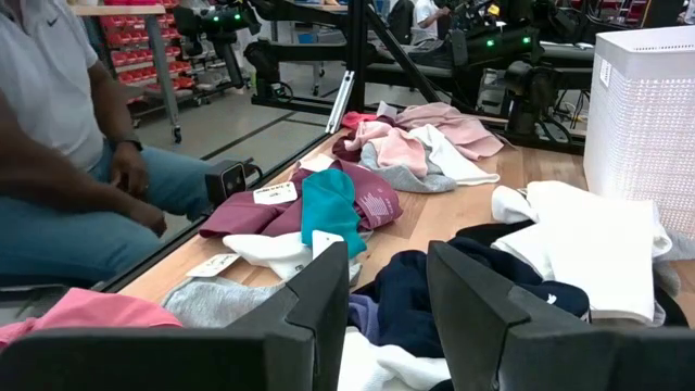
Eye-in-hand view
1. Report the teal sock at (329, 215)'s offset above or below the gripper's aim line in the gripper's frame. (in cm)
down: 9.7 cm
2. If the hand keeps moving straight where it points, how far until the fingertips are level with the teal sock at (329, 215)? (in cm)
25.6 cm
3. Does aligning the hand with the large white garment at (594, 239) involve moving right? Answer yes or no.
yes
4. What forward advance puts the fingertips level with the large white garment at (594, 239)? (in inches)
7.5 in
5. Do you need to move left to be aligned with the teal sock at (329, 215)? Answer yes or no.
yes
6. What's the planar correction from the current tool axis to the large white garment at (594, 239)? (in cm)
right: 21.2 cm, down: 9.2 cm
